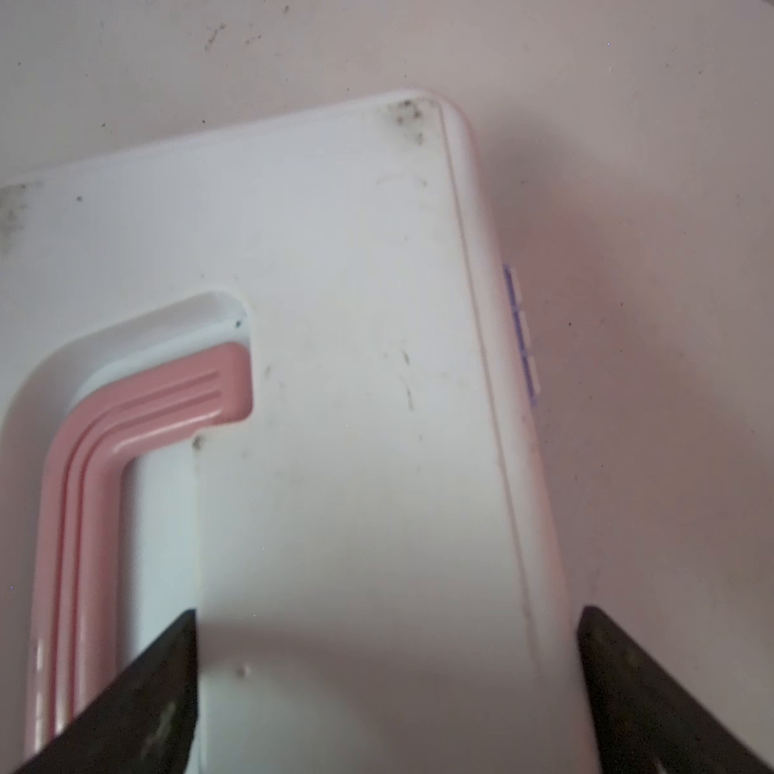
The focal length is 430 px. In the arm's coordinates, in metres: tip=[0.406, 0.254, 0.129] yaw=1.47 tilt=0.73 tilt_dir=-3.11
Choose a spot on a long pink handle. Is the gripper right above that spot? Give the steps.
Long pink handle: at (156, 407)
Going straight down, the gripper lands at: (378, 632)
Error right in the image: about -0.053 m
Error up in the image: about 0.046 m
Image right, in the arm's axes = (cos(yaw), sin(yaw)) = (cos(1.47), sin(1.47)) = (0.101, 0.995)
Image up, in the arm's axes = (-sin(yaw), cos(yaw)) = (-0.995, 0.101)
Move = error right * image right + error up * image up = -0.053 * (0.101, 0.995) + 0.046 * (-0.995, 0.101) = (-0.051, -0.048) m
Target = tip + move = (0.406, 0.254) + (-0.051, -0.048) = (0.355, 0.206) m
Distance to move = sqrt((-0.051)^2 + (-0.048)^2) = 0.070 m
Lined up (within 0.02 m)? 0.070 >= 0.02, so no
